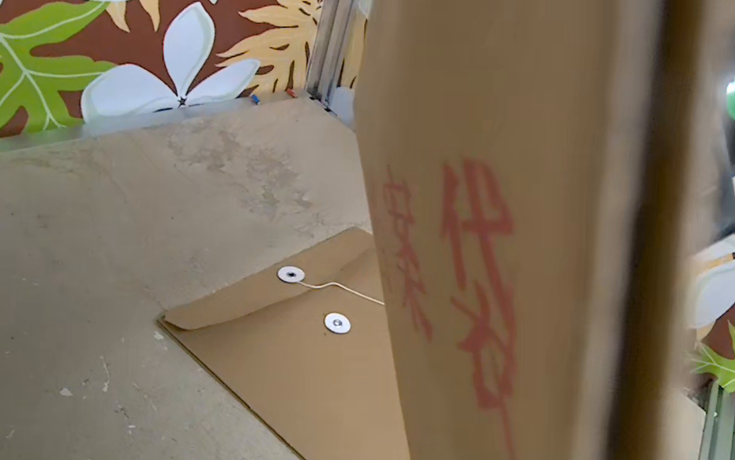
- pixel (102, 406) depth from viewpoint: 42 cm
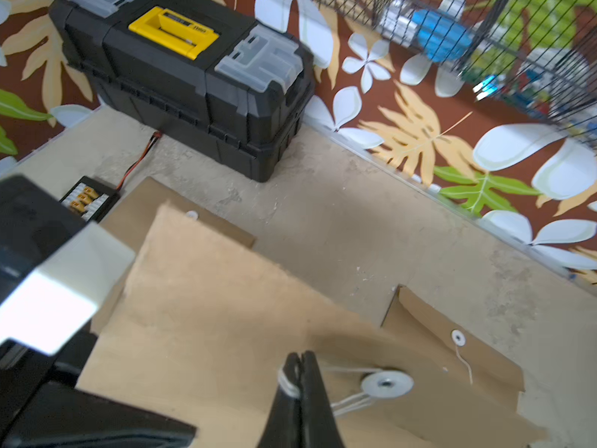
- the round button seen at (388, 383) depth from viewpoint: 12 cm
